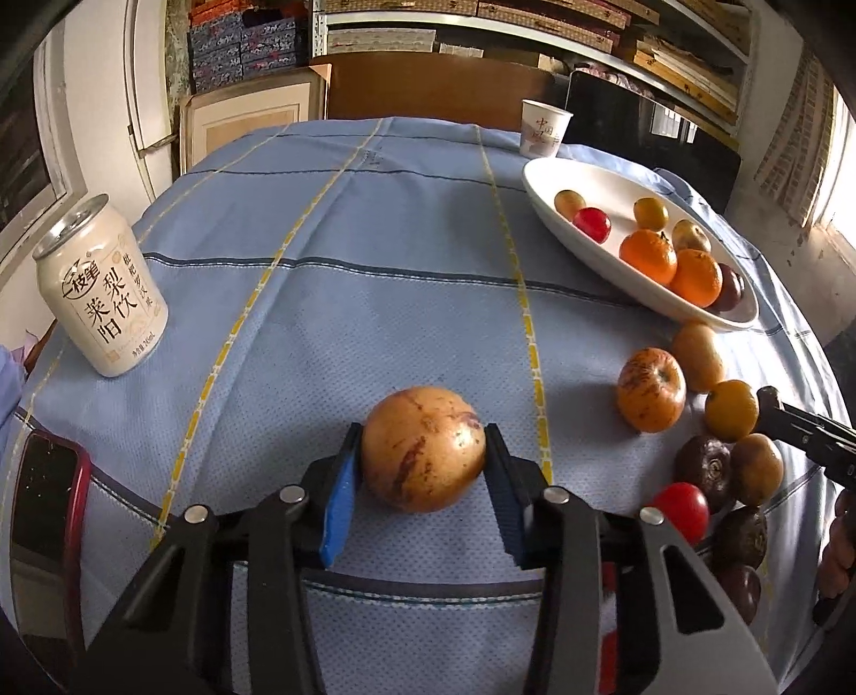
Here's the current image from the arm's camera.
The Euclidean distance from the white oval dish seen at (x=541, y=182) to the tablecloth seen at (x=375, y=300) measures 19.5 cm.
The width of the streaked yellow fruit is 4.1 cm.
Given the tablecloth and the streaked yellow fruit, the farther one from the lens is the tablecloth.
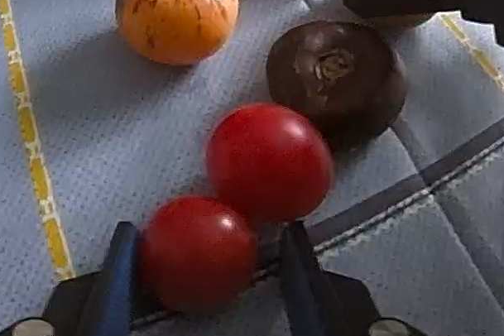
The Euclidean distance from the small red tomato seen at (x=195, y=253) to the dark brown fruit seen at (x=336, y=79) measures 6.6 cm.
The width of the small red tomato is 2.6 cm.
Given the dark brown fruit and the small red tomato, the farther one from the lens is the dark brown fruit.
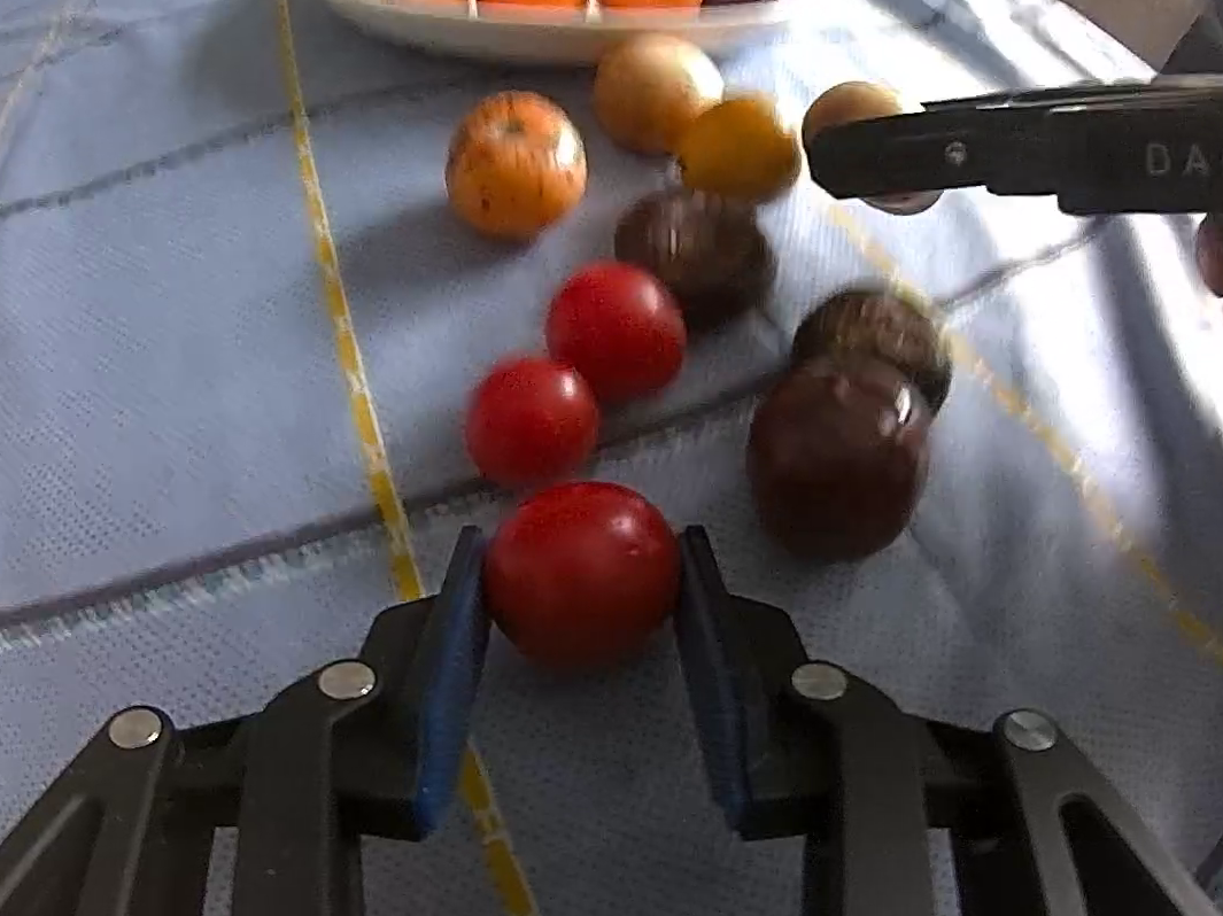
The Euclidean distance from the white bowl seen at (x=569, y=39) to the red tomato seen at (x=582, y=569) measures 19.3 cm.
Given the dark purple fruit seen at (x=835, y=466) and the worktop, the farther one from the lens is the worktop.
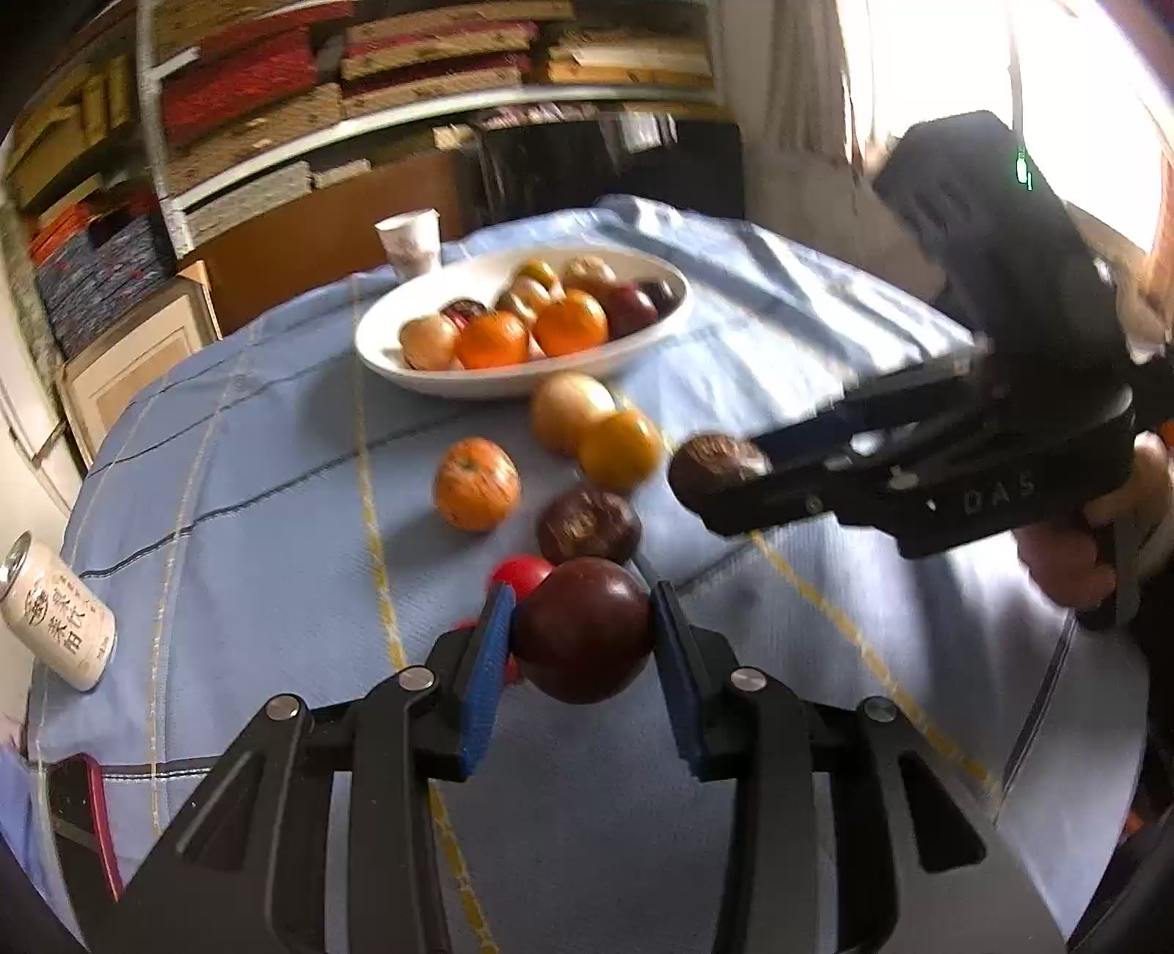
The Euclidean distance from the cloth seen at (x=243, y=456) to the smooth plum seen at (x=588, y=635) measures 30.8 cm.
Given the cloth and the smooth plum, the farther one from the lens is the cloth.
